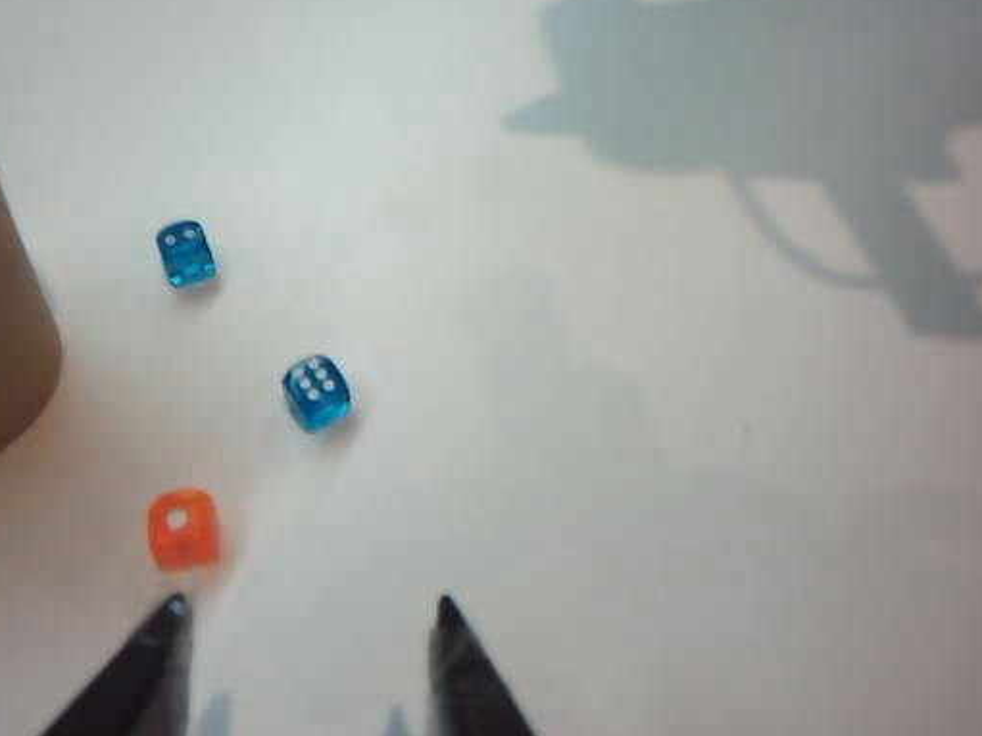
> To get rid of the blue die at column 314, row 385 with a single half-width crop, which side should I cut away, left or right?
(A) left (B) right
A
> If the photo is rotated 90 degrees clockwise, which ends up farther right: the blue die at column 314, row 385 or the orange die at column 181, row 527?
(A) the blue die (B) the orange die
A
